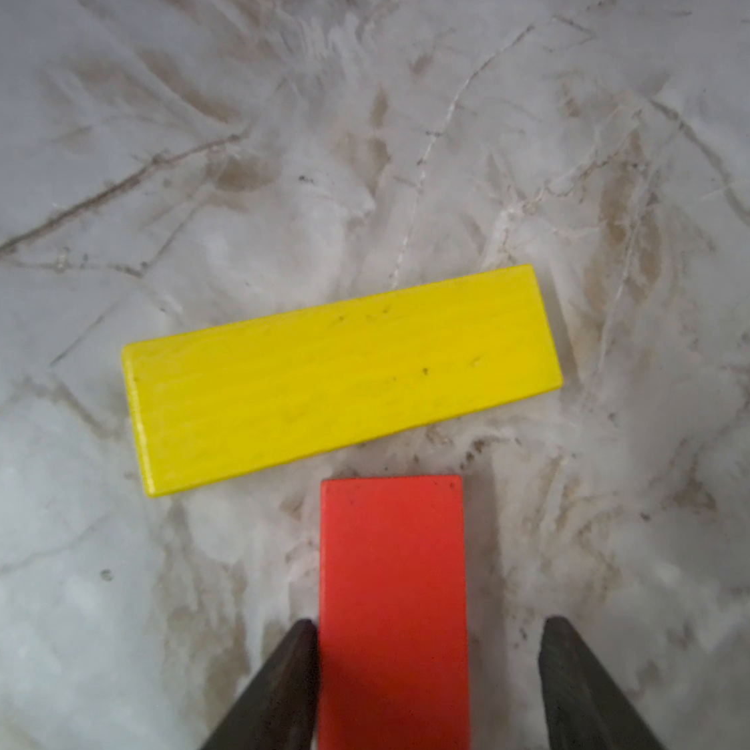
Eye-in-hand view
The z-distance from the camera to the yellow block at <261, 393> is 3.6 inches.
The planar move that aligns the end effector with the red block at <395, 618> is 0.3 inches to the left and 0.5 inches up.
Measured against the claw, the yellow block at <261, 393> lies left.
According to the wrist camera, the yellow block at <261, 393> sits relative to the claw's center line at 1.8 inches up.
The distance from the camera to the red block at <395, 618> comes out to 3.4 inches.
